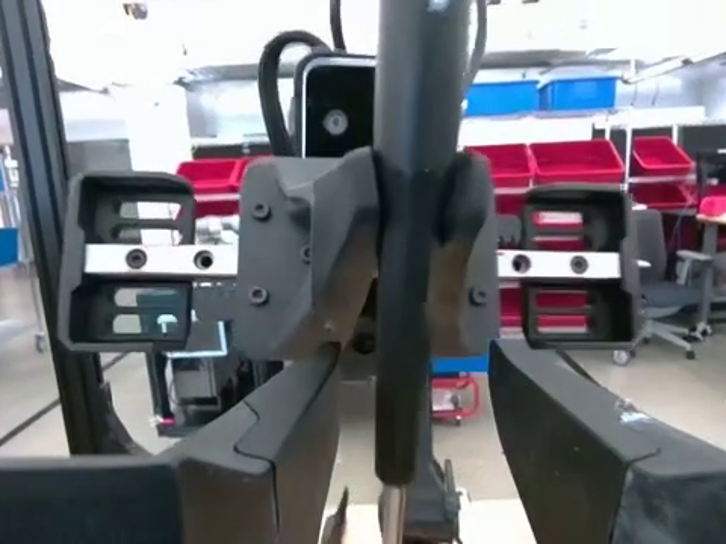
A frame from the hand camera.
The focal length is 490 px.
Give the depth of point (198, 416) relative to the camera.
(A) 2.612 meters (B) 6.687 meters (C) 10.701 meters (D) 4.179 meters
A
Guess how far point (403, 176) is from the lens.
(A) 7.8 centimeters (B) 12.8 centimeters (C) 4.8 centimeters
A
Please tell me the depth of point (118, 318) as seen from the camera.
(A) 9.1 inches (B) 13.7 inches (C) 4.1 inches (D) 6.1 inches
D
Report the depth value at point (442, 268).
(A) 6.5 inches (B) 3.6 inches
B
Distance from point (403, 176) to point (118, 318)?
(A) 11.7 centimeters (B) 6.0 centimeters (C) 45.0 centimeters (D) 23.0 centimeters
A
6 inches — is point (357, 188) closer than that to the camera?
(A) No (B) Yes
B
